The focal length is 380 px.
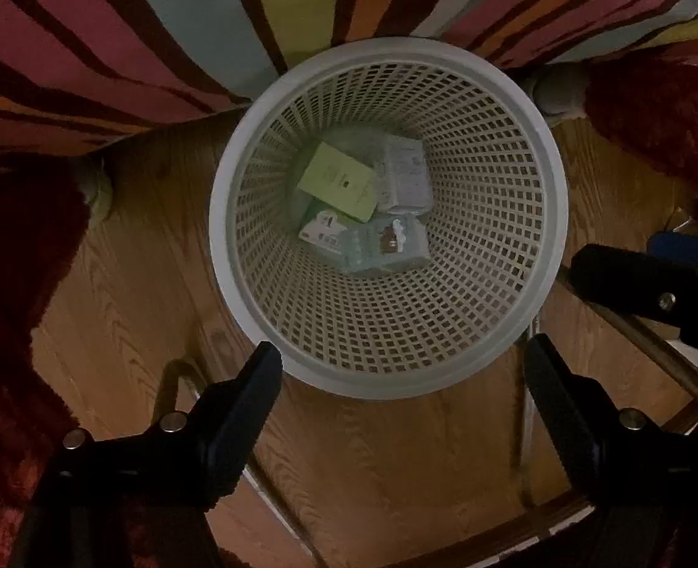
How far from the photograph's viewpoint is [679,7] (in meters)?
0.111

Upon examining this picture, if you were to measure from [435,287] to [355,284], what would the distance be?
8.6 cm

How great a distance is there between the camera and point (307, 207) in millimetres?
420

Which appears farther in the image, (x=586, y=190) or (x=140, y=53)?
(x=586, y=190)

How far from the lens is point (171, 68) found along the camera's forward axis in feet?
0.455

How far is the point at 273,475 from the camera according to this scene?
0.558 metres

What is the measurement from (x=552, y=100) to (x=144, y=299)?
0.575 meters

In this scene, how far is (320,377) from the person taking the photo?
24.9 cm

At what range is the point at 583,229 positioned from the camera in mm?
509

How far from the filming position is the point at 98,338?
17.43 inches

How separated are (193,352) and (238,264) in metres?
0.298

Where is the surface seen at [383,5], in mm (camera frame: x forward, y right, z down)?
(134, 11, -121)

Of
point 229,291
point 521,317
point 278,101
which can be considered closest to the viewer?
point 278,101

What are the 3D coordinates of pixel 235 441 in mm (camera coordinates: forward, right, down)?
(85, -29, 39)

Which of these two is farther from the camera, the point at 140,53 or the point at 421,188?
the point at 421,188

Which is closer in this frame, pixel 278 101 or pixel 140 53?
pixel 140 53

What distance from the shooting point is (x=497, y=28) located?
17.8 cm

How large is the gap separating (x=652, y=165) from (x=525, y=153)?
0.157 meters

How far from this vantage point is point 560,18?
0.156 metres

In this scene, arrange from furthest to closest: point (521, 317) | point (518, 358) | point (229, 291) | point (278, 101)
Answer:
point (518, 358) > point (521, 317) > point (229, 291) > point (278, 101)

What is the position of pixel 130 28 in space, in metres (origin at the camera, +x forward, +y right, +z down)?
(0.096, -0.083, -0.087)

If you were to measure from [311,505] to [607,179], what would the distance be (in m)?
0.745
